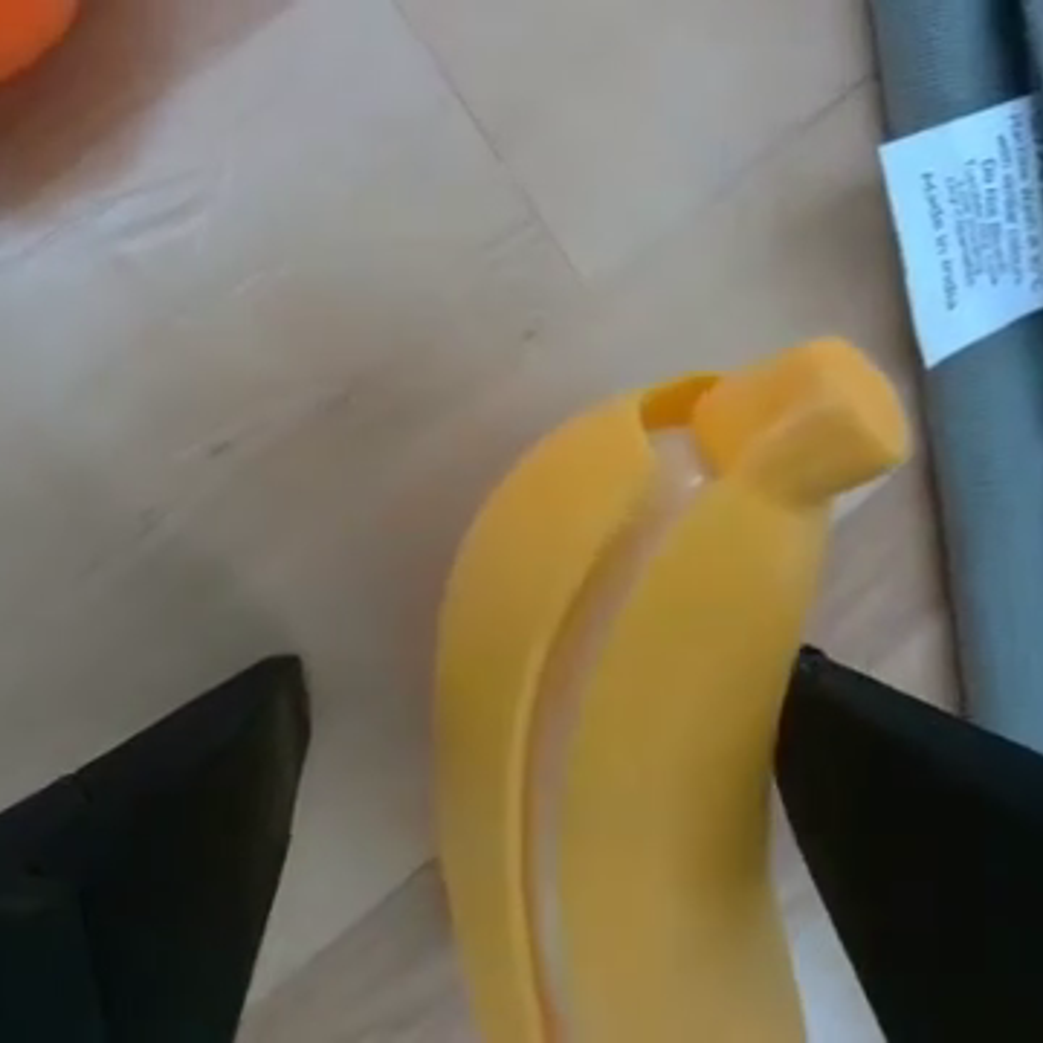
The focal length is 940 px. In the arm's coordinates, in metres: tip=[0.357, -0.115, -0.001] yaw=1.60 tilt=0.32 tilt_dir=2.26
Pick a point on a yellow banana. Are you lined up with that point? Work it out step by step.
Yellow banana: pixel (641, 711)
Spot straight below the gripper: (525, 694)
Gap right in the image ≈ 0.001 m
Gap up in the image ≈ 0.006 m
Image right, in the arm's axes = (cos(yaw), sin(yaw)) = (cos(1.60), sin(1.60)) = (-0.029, 1.000)
Image up, in the arm's axes = (-sin(yaw), cos(yaw)) = (-1.000, -0.029)
Move = gap right × image right + gap up × image up = 0.001 × (-0.029, 1.000) + 0.006 × (-1.000, -0.029) = (-0.006, 0.001) m
Target = tip + move = (0.357, -0.115) + (-0.006, 0.001) = (0.351, -0.114) m
Length of the move = √((-0.006)² + 0.001²) = 0.006 m
Lined up (within 0.02 m)? 0.006 < 0.02, so yes
